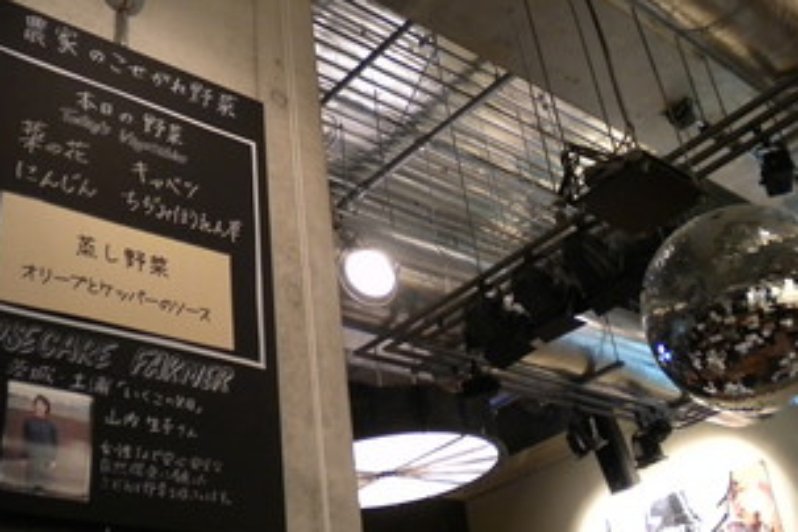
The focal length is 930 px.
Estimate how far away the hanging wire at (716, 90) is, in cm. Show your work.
Endpoints: (703, 54), (725, 116)
Actual span ≈ 26.2 cm
Span in the image = √((725 − 703)² + (116 − 54)²) = 66 px
Depth = focal length × actual span / span in the image = 930 × 26.2 / 66 = 369.2 cm
